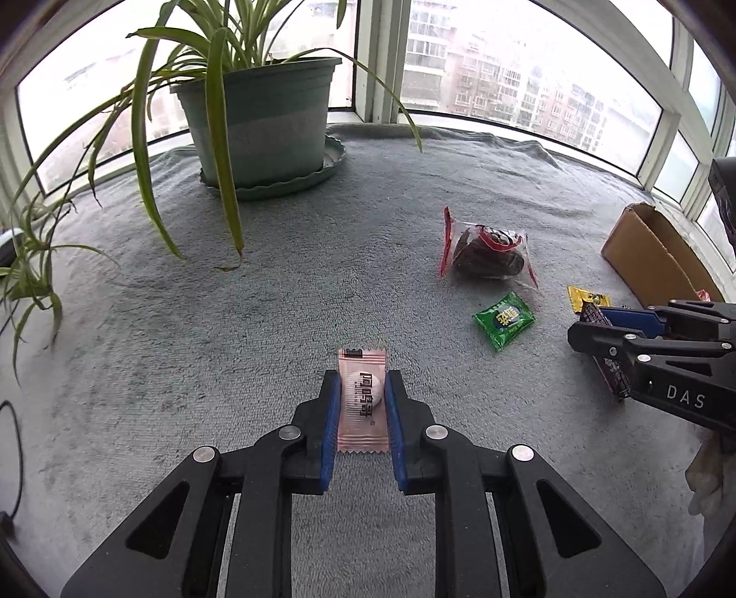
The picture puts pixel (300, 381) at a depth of 129 mm.
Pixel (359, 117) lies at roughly 345 mm from the camera.
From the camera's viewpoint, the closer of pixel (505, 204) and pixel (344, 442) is pixel (344, 442).
